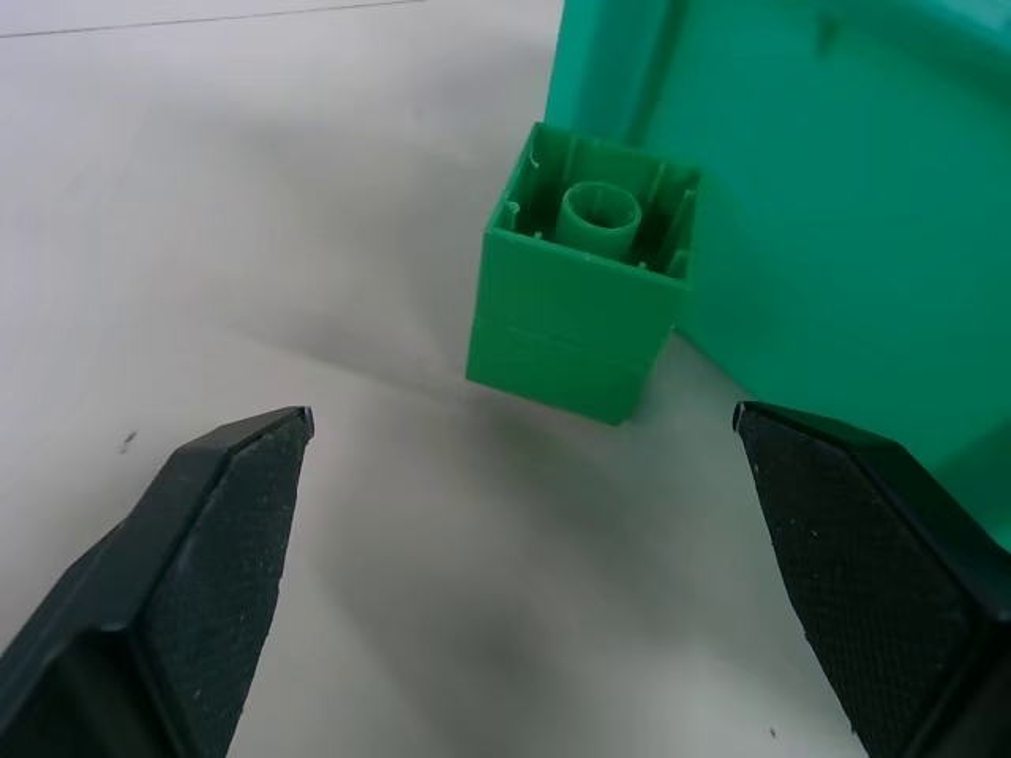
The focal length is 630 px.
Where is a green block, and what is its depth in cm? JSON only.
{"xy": [585, 285], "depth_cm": 11.0}
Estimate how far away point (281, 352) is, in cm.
13.9
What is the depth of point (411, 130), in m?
0.197
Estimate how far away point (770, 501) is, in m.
0.092
